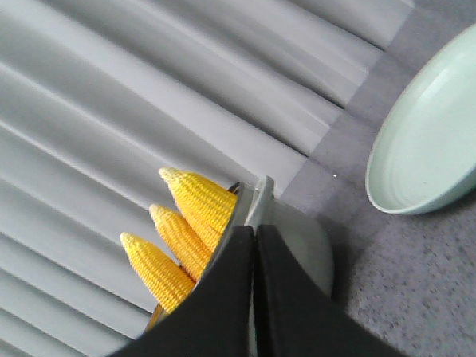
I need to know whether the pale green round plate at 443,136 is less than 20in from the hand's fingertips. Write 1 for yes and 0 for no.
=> 1
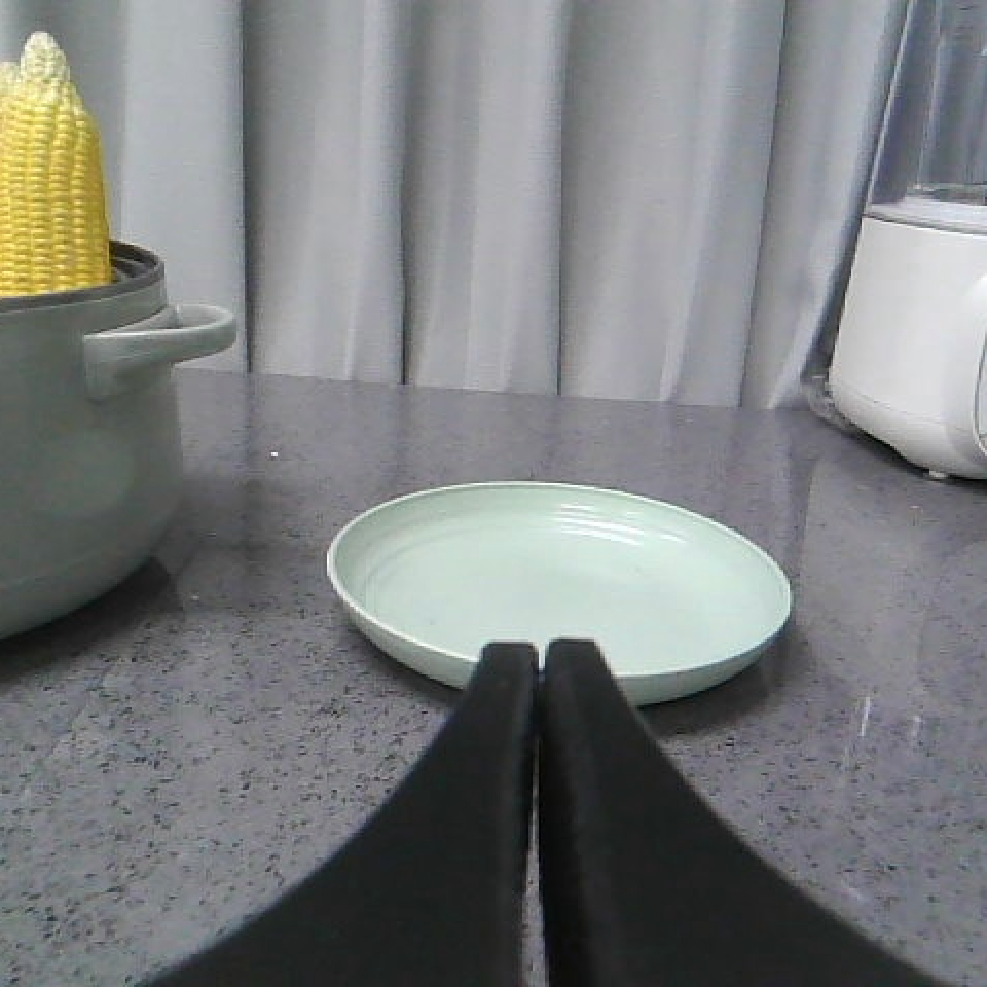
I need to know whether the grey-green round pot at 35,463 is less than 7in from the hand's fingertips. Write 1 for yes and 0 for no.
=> 0
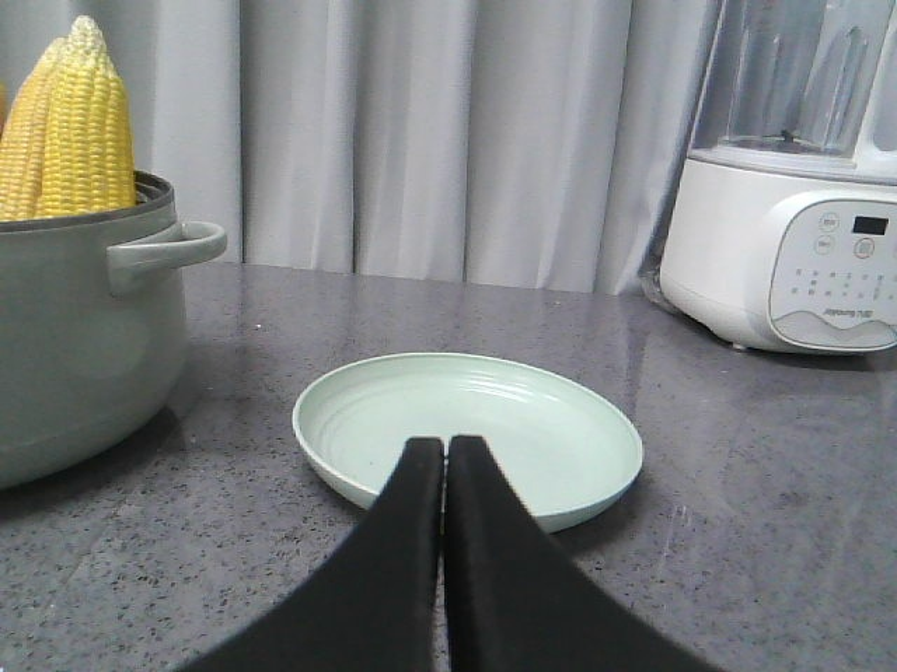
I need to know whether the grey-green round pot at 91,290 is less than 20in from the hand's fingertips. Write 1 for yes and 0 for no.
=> 1
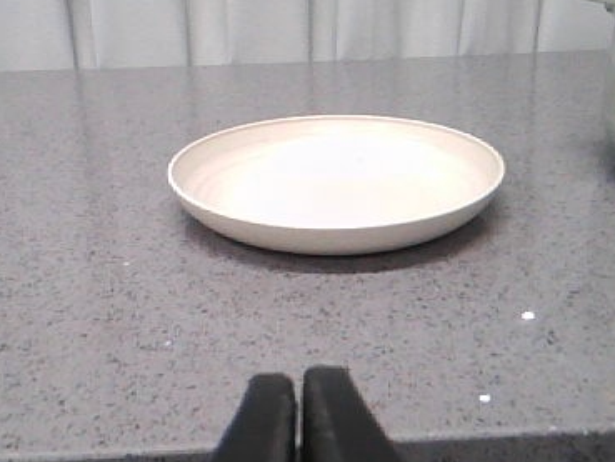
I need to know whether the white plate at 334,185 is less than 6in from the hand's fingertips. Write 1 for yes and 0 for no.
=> 0
